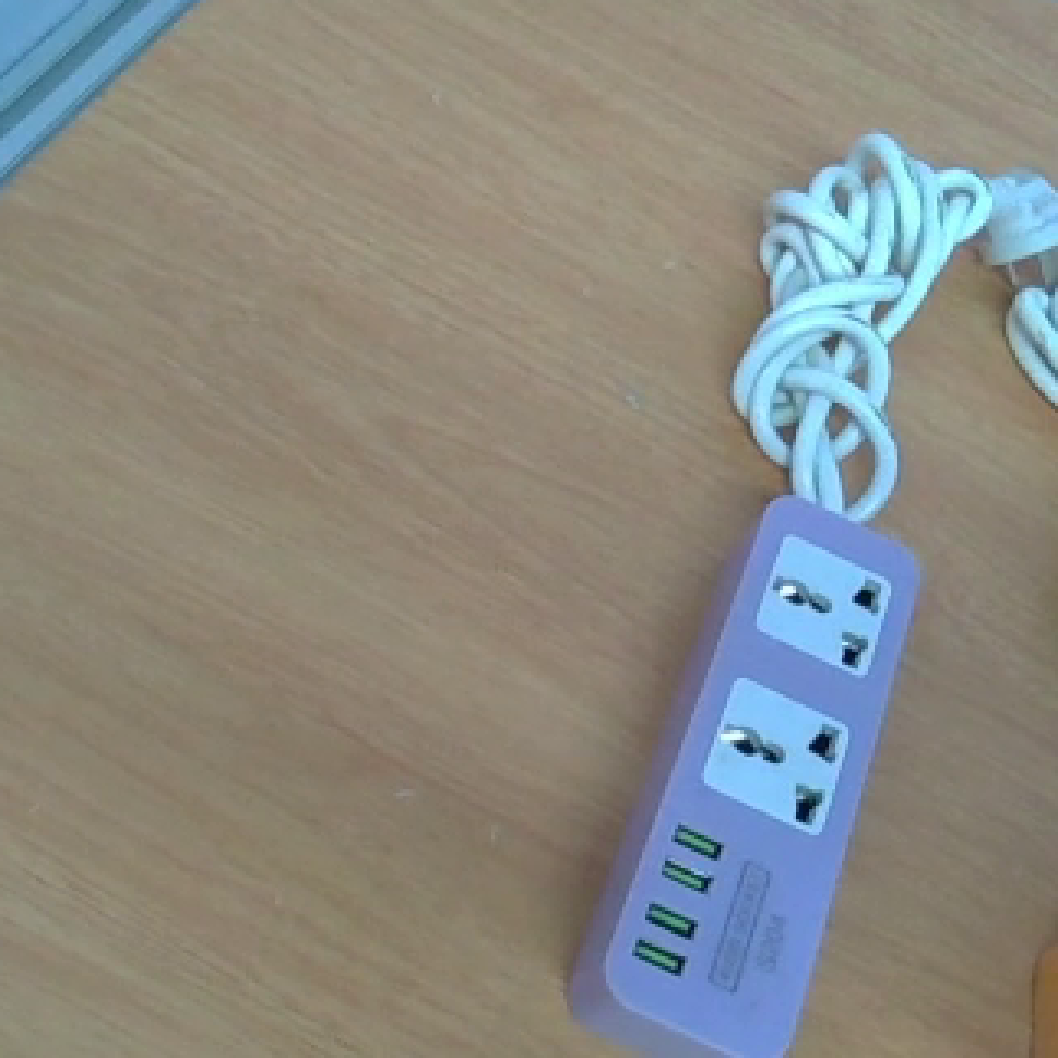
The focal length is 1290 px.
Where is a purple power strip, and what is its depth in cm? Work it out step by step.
Location: (699, 958)
Edge pixels: (657, 754), (854, 827)
Size in the image = sqrt((854 - 657)**2 + (827 - 754)**2) = 210 px
Real size ~ 5.3 cm
Depth = focal length * real size / size in the image = 1290 * 5.3 / 210 = 32.6 cm
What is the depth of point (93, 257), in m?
0.389
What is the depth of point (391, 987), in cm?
31.8
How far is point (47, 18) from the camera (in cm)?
45.4
